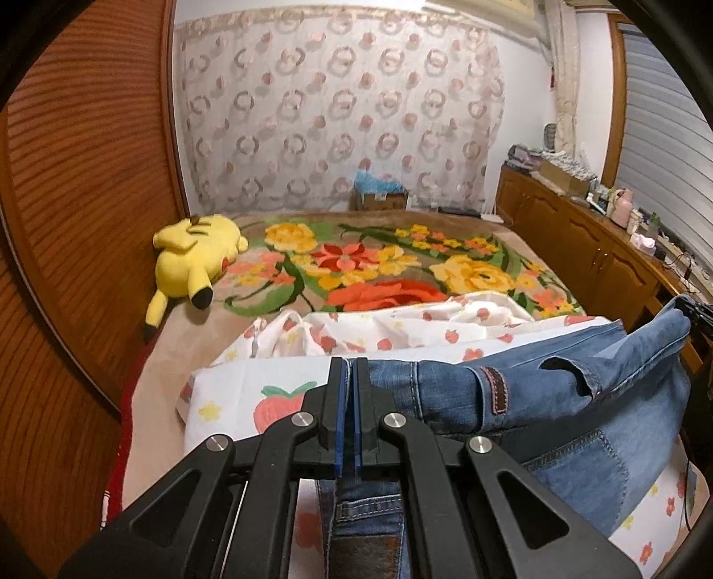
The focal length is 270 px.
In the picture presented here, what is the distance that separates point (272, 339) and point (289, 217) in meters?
0.783

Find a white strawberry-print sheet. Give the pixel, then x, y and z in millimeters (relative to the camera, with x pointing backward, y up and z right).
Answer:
(250, 392), at (-246, -90, -95)

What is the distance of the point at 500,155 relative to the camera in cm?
159.2

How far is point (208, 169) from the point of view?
1.565 meters

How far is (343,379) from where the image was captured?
10.4 centimetres

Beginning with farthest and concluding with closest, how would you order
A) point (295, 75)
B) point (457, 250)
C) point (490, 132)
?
point (490, 132) → point (295, 75) → point (457, 250)

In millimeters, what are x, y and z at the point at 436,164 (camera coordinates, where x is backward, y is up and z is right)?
(-1643, 922, 593)

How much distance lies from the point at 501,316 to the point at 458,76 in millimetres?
1666

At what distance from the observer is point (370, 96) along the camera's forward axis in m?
1.376

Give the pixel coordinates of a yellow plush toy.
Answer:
(192, 263)

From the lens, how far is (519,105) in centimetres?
132.6

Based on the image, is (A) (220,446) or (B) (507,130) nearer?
(A) (220,446)

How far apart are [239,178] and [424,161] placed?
1.254 metres

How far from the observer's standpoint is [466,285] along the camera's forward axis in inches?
32.71

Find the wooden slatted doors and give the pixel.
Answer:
(89, 201)

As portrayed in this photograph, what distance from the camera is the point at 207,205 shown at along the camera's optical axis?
5.649 ft

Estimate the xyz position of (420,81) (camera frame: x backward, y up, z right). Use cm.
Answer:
(-129.8, 139.1, 46.0)

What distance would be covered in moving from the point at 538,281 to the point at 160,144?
1418 mm

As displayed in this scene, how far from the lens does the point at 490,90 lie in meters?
1.274

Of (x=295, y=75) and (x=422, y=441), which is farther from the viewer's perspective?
(x=295, y=75)
